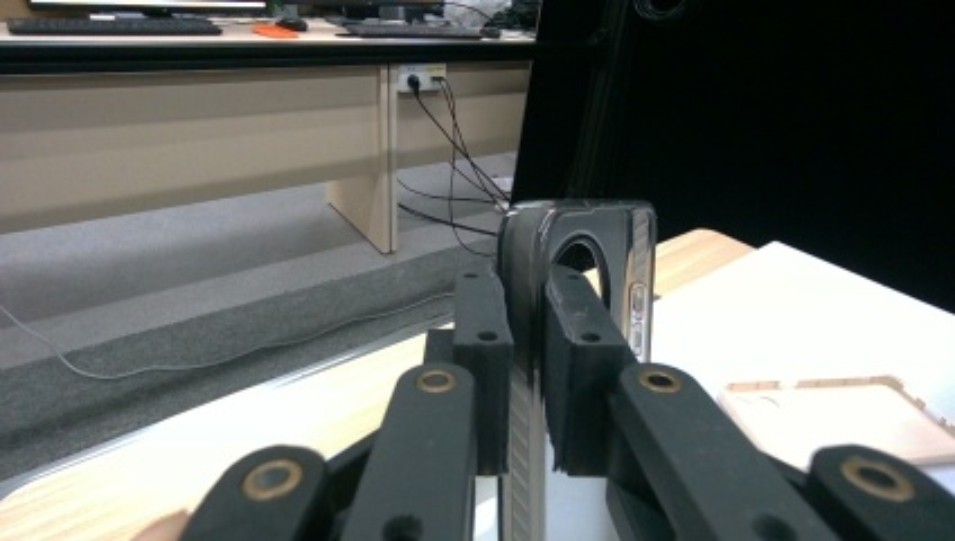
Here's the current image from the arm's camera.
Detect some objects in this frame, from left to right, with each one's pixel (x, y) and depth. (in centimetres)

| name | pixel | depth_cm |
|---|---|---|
| wooden desk | [95, 127] | 116.8 |
| wooden desk | [170, 465] | 32.8 |
| black keyboard | [201, 28] | 130.2 |
| black keyboard | [356, 30] | 151.3 |
| white power outlet | [429, 75] | 153.2 |
| beige plastic tray | [796, 420] | 37.4 |

